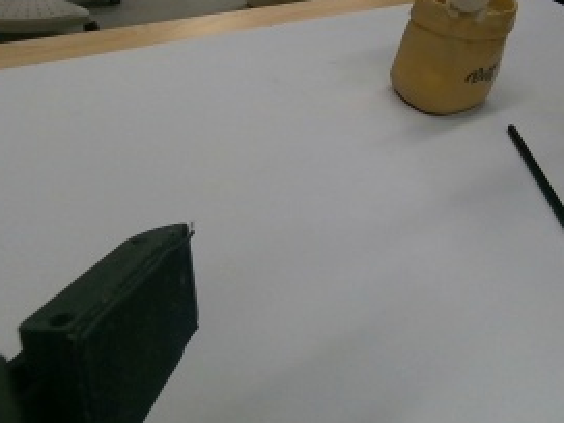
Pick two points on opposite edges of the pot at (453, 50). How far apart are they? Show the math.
Actual span ~ 7.7 cm
Edge pixels: (405, 32), (501, 64)
Span in pixels = sqrt((501 - 405)**2 + (64 - 32)**2) = 101 px
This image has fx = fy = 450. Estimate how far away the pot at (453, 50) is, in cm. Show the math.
Distance from the camera = focal length * actual span / span in pixels = 450 * 7.7 / 101 = 34.3 cm
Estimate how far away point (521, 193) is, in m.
0.290
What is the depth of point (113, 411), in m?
0.063
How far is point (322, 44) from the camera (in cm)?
42.0
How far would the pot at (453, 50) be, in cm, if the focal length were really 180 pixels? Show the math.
Distance from the camera = focal length * actual span / span in pixels = 180 * 7.7 / 101 = 13.7 cm
